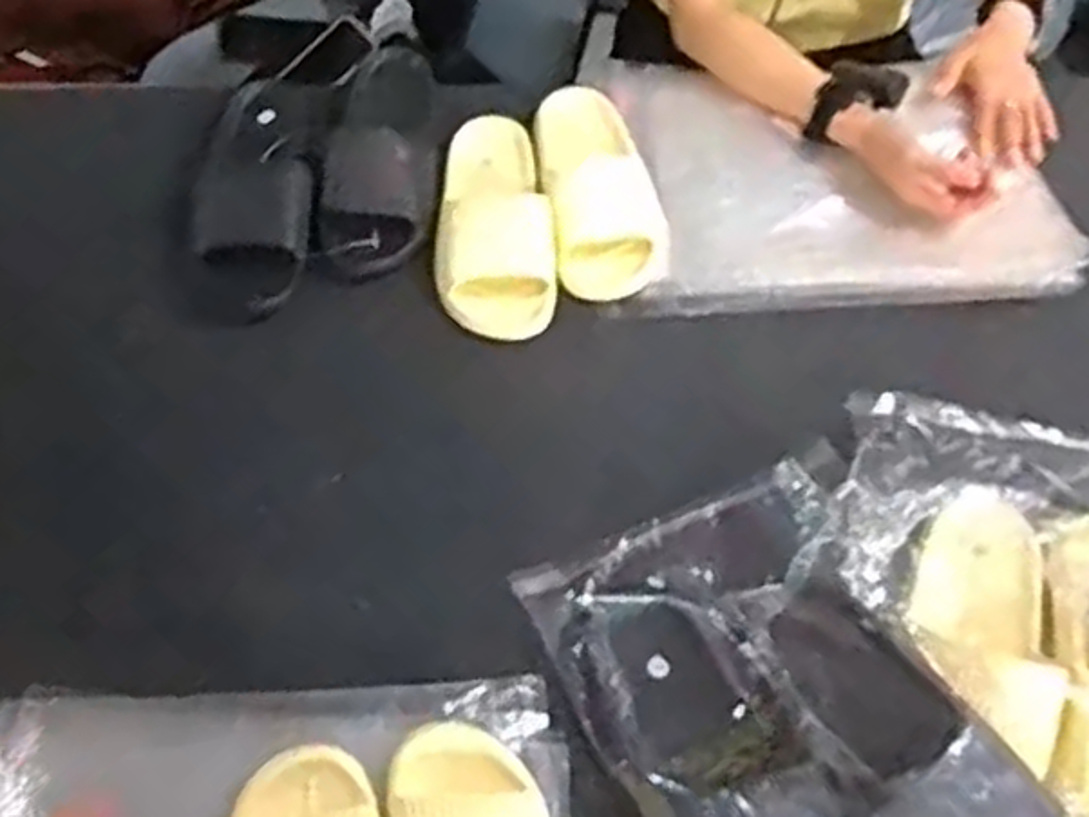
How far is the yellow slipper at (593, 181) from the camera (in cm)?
102.4
